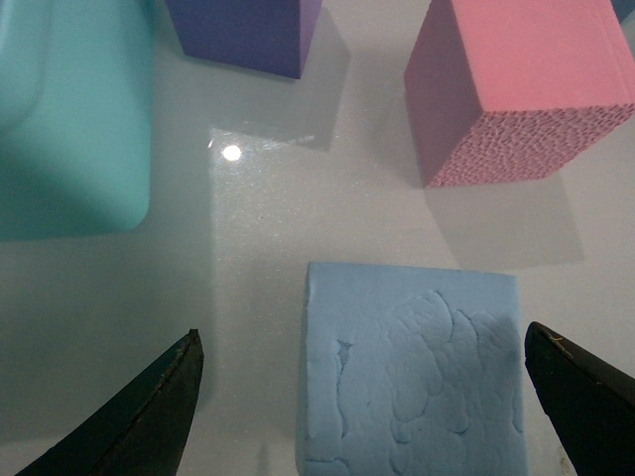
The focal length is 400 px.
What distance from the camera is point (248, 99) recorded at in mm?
197

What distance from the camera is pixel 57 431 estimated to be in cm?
15.1

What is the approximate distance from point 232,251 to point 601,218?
17.6cm

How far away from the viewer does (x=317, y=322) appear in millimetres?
103

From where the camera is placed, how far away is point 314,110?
0.197 meters

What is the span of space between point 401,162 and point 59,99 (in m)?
0.141

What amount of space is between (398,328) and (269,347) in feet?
0.250

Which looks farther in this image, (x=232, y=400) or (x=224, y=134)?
(x=224, y=134)

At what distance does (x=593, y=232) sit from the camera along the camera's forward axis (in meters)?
0.187

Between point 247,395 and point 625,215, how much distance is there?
19.5 cm

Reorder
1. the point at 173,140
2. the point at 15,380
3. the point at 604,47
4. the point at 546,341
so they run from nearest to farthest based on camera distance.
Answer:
the point at 546,341, the point at 604,47, the point at 15,380, the point at 173,140

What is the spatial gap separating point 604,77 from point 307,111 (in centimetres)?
12.1

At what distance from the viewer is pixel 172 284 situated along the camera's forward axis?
169 mm

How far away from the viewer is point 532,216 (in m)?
0.187

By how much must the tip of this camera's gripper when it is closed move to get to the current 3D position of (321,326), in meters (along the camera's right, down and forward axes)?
(-0.008, 0.000, 0.001)

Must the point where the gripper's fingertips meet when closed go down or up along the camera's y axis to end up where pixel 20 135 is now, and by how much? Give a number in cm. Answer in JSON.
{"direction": "up", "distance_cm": 4.6}

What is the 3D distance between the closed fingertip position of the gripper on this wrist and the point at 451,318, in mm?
27

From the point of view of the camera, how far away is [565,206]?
0.622ft

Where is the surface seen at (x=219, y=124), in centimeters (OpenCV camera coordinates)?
(-4.7, -5.8, 19.2)

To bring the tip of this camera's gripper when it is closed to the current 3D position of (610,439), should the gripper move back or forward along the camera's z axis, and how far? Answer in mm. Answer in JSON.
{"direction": "back", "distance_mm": 27}

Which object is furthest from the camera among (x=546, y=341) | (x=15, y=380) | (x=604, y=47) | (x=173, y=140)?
(x=173, y=140)

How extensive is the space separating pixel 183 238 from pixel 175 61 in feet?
0.309

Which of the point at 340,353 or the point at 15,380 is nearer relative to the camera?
the point at 340,353

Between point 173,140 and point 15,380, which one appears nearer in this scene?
point 15,380

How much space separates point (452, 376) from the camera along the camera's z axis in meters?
0.100

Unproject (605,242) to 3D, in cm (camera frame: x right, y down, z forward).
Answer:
(13.7, -0.1, 18.6)

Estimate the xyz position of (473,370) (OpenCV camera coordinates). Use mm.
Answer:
(40, 32, 101)
